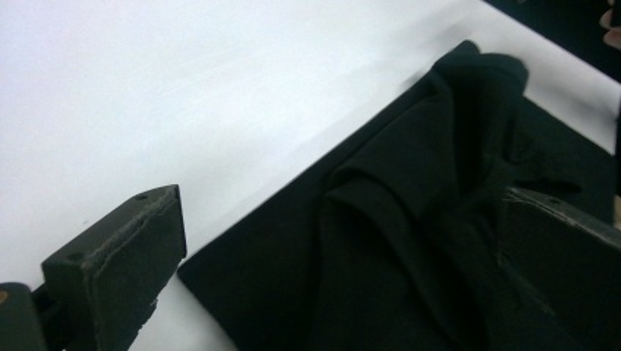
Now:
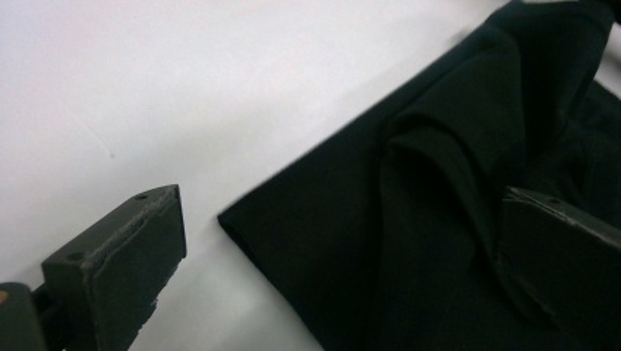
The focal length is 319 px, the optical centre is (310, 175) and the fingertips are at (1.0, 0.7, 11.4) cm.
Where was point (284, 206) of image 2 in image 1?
[233, 258]
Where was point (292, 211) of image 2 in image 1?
[240, 262]
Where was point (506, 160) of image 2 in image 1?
[437, 199]
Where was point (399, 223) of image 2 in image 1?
[337, 265]
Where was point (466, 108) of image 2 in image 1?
[398, 159]
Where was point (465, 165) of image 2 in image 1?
[394, 211]
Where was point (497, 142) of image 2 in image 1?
[427, 186]
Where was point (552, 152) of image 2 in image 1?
[481, 191]
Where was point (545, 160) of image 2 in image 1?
[475, 198]
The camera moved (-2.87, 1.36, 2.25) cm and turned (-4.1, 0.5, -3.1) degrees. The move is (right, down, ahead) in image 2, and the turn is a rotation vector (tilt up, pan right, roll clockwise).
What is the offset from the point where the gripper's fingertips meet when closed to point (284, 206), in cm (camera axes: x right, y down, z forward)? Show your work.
Same point in image 1: (233, 258)
Lens distortion: small
Corrected for the turn = (233, 258) rotated by (4.1, -0.5, 3.1) degrees = (228, 230)
Disparity in x = 228 - 284 = -56 px
Pixels from centre = 228 - 310 = -82 px
Depth = (focal length · move right - pixels from centre · move ahead) / disparity = (319 · (-2.87) - (-82) · 2.25) / (-56) = (-915.53 - (-184.5)) / (-56) = -731.03 / (-56) = 13.1 cm
Right of the camera = (x - centre x) · depth / focal length = (284 - 310) · 13.1 / 319 = -1.1 cm
Down from the camera = (y - centre y) · depth / focal length = (206 - 175) · 13.1 / 319 = 1.3 cm
Offset = (right, down, depth) - fingertips = (-1.1, 1.3, 13.1) - (1.0, 0.7, 11.4) = (-2.1, 0.6, 1.7) cm
Between the fingers? no
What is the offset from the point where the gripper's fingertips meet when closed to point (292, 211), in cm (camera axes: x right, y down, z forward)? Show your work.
Same point in image 1: (240, 262)
Lens distortion: small
Corrected for the turn = (240, 262) rotated by (4.1, -0.5, 3.1) degrees = (234, 234)
Disparity in x = 234 - 292 = -58 px
Pixels from centre = 234 - 310 = -76 px
Depth = (focal length · move right - pixels from centre · move ahead) / disparity = (319 · (-2.87) - (-76) · 2.25) / (-58) = (-915.53 - (-171)) / (-58) = -744.53 / (-58) = 12.8 cm
Right of the camera = (x - centre x) · depth / focal length = (292 - 310) · 12.8 / 319 = -0.7 cm
Down from the camera = (y - centre y) · depth / focal length = (211 - 175) · 12.8 / 319 = 1.4 cm
Offset = (right, down, depth) - fingertips = (-0.7, 1.4, 12.8) - (1.0, 0.7, 11.4) = (-1.7, 0.7, 1.4) cm
Between the fingers? maybe
